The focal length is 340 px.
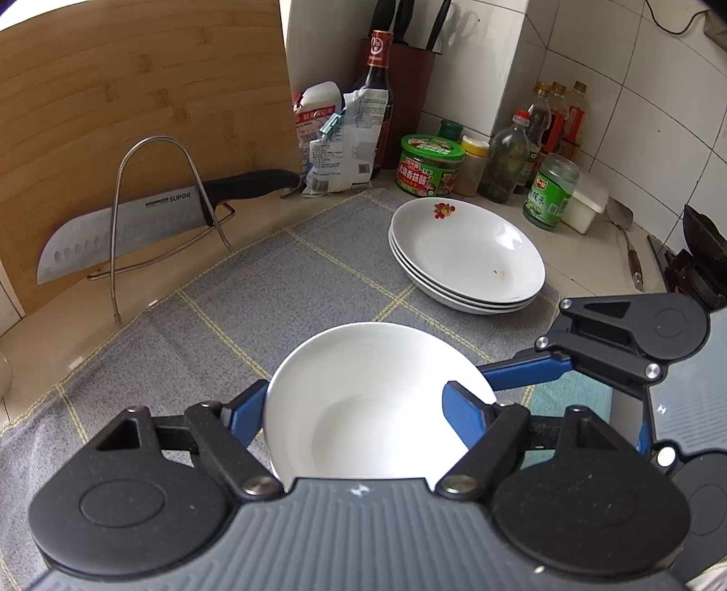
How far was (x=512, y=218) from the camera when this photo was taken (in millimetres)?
527

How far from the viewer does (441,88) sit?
1.683ft

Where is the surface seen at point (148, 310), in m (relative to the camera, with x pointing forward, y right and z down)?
(0.275, -0.198, 0.005)

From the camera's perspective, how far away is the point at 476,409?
11.0cm

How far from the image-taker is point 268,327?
0.290 metres

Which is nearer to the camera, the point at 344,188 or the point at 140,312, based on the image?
the point at 140,312

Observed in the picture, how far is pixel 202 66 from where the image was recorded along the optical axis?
24.7cm

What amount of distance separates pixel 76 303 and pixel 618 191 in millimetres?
1185

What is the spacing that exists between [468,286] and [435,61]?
0.441 m

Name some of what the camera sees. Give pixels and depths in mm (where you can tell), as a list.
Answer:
- wire rack (168, 218)
- knife (136, 227): 247 mm
- grey cloth (296, 282): 333 mm
- bamboo cutting board (136, 114): 215 mm
- spatula (629, 250): 534 mm
- white bowl (364, 409): 164 mm

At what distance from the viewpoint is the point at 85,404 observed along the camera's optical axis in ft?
0.649

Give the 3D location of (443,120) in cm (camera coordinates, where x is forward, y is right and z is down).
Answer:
(51.5, 14.4, -32.0)

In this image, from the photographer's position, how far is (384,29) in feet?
1.362

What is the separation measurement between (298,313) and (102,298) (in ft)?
0.688

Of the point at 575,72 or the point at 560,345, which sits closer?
the point at 560,345

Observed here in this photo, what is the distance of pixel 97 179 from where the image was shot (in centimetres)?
20.7

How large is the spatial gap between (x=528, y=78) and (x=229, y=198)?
59.0cm

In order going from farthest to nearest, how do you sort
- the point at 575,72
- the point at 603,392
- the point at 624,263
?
the point at 575,72
the point at 624,263
the point at 603,392
